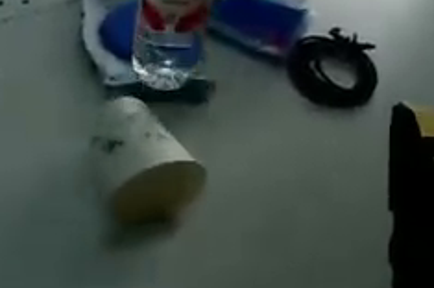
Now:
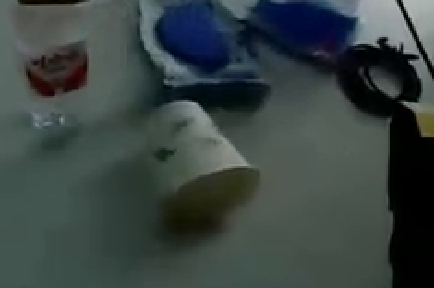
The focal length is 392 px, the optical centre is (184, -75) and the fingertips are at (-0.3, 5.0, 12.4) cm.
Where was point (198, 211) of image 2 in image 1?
[149, 204]
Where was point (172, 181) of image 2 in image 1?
[119, 174]
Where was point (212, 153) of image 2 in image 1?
[157, 147]
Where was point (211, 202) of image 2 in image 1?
[160, 195]
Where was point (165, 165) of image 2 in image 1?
[112, 157]
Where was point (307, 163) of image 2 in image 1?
[256, 157]
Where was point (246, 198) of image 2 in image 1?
[194, 193]
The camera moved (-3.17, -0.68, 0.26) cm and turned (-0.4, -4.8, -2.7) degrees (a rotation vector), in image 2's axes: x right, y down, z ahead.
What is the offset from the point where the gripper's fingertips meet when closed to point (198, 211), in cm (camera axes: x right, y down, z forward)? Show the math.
Match in image 1: (149, 204)
Lens distortion: too large to triangulate
Estimated depth ≈ 23.0 cm
Right of the camera ≈ 1.0 cm
Down from the camera ≈ 20.9 cm
From the fingertips = (right, down, depth) − fingertips = (1.0, 20.9, 23.0) − (-0.3, 5.0, 12.4) = (1.3, 15.9, 10.6) cm
Is that point where the fingertips would close? no
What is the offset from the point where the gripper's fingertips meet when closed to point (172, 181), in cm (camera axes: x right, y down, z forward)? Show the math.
Match in image 1: (119, 174)
Lens distortion: too large to triangulate
Estimated depth ≈ 21.9 cm
Right of the camera ≈ -0.8 cm
Down from the camera ≈ 17.0 cm
From the fingertips = (right, down, depth) − fingertips = (-0.8, 17.0, 21.9) − (-0.3, 5.0, 12.4) = (-0.5, 12.0, 9.5) cm
Is that point where the fingertips would close? no
